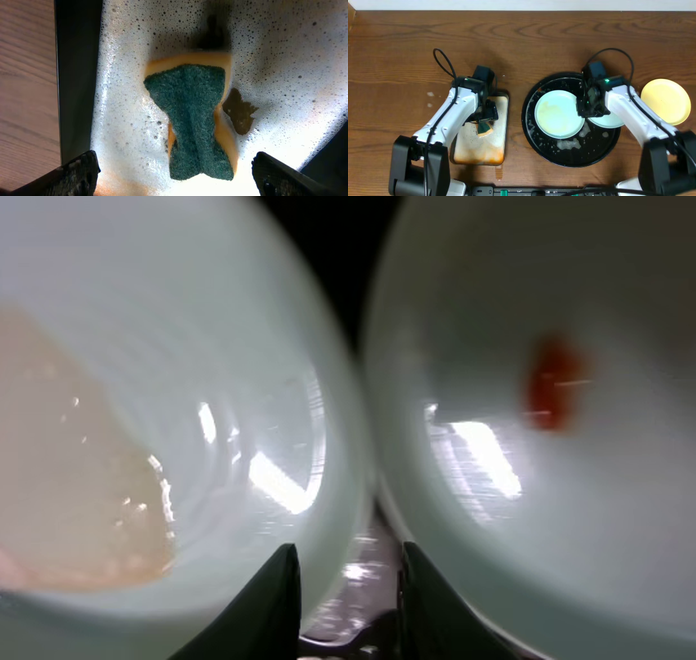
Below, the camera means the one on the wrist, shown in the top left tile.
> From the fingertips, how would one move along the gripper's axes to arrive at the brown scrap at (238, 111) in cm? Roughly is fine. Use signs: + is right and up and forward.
[5, 1, 4]
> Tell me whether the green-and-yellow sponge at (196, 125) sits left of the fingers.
No
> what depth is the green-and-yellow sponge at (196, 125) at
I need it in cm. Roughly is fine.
10
